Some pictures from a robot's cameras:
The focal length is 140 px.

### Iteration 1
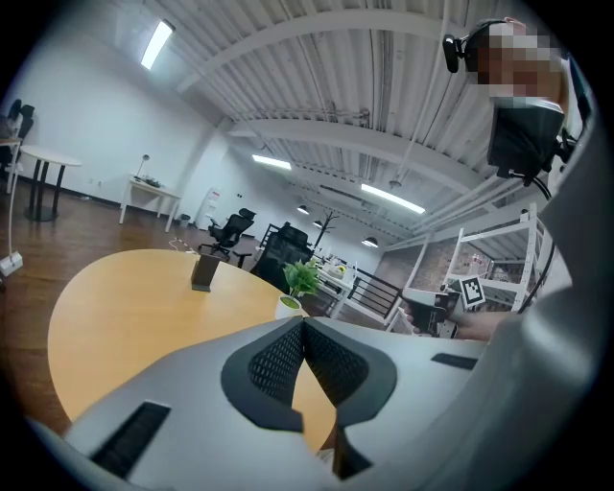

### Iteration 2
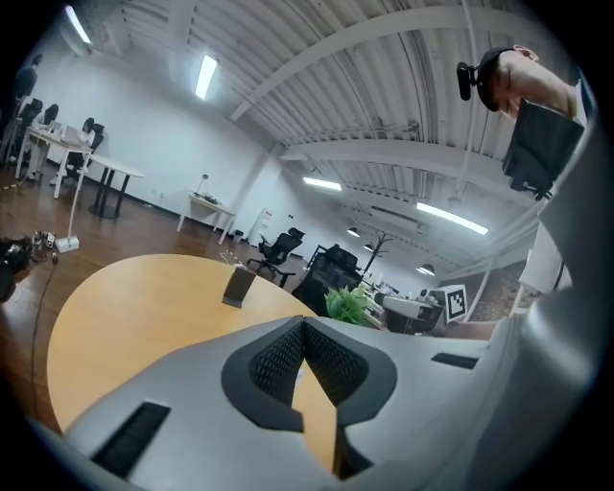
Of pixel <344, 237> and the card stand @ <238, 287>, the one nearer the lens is the card stand @ <238, 287>.
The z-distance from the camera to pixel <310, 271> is 1.5 m.
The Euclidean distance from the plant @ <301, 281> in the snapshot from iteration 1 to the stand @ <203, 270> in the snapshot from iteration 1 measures 0.4 m.
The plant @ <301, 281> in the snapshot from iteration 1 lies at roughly 0.6 m from the camera.
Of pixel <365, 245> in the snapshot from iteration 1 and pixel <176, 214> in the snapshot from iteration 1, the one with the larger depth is pixel <365, 245> in the snapshot from iteration 1.
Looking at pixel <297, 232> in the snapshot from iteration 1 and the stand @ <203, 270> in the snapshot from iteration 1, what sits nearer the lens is the stand @ <203, 270> in the snapshot from iteration 1.
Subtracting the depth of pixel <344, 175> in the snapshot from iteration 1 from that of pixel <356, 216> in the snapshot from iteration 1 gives 1.4 m.
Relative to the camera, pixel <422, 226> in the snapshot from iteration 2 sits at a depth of 3.3 m.
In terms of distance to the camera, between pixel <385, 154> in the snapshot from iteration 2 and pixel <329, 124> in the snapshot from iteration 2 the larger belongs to pixel <329, 124> in the snapshot from iteration 2.
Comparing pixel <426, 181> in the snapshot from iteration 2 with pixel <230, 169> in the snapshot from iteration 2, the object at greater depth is pixel <230, 169> in the snapshot from iteration 2.
